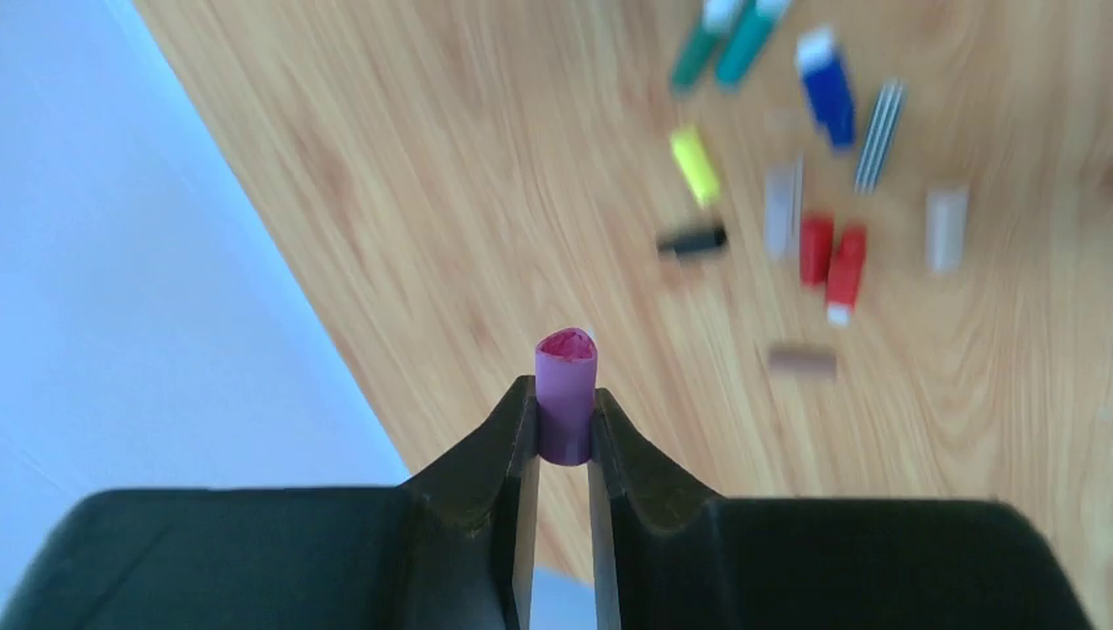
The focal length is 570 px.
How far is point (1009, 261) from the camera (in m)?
0.206
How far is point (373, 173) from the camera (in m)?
0.396
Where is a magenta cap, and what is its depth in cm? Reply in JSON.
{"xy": [566, 355], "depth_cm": 12.4}
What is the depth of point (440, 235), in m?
0.390
